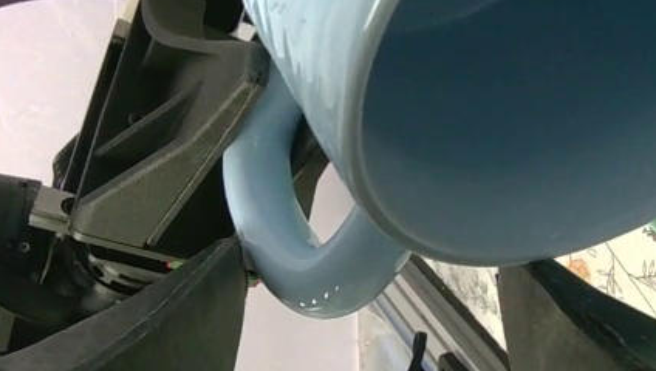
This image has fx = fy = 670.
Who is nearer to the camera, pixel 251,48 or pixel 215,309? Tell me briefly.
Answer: Should be pixel 215,309.
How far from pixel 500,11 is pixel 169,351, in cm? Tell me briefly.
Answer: My estimate is 10 centimetres.
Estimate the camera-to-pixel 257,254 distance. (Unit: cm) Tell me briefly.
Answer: I'd estimate 14 centimetres.
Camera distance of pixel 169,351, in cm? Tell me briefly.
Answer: Somewhere near 10 centimetres.
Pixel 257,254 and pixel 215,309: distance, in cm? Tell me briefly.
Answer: They're about 2 centimetres apart.
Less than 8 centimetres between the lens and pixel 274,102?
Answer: No
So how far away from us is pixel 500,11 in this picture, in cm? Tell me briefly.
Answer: 14 centimetres or so.
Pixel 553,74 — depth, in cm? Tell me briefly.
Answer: I'd estimate 14 centimetres.
